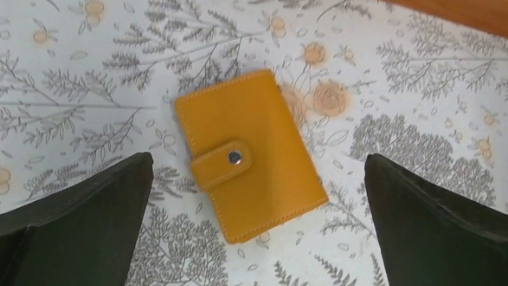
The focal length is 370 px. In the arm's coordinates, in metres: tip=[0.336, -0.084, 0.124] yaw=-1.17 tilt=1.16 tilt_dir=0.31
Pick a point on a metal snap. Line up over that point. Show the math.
Metal snap: pixel (234, 157)
Spot straight below the gripper: (229, 183)
Error right in the picture ≈ 0.002 m
Error up in the picture ≈ 0.017 m
Picture right, in the arm's axes = (cos(yaw), sin(yaw)) = (cos(-1.17), sin(-1.17)) = (0.390, -0.921)
Picture up, in the arm's axes = (-sin(yaw), cos(yaw)) = (0.921, 0.390)
Move = error right × picture right + error up × picture up = 0.002 × (0.390, -0.921) + 0.017 × (0.921, 0.390) = (0.016, 0.005) m
Goal = tip + move = (0.336, -0.084) + (0.016, 0.005) = (0.352, -0.079) m
Distance to move = √(0.016² + 0.005²) = 0.017 m
Lined up before the move (within 0.02 m)? 0.017 < 0.02, so yes
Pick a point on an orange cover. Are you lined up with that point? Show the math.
Orange cover: pixel (254, 172)
Spot straight below the gripper: (229, 183)
Error right in the picture ≈ 0.016 m
Error up in the picture ≈ 0.007 m
Picture right, in the arm's axes = (cos(yaw), sin(yaw)) = (cos(-1.17), sin(-1.17)) = (0.390, -0.921)
Picture up, in the arm's axes = (-sin(yaw), cos(yaw)) = (0.921, 0.390)
Move = error right × picture right + error up × picture up = 0.016 × (0.390, -0.921) + 0.007 × (0.921, 0.390) = (0.013, -0.012) m
Goal = tip + move = (0.336, -0.084) + (0.013, -0.012) = (0.349, -0.096) m
Distance to move = √(0.013² + (-0.012)²) = 0.018 m
Lined up (within 0.02 m)? 0.018 < 0.02, so yes
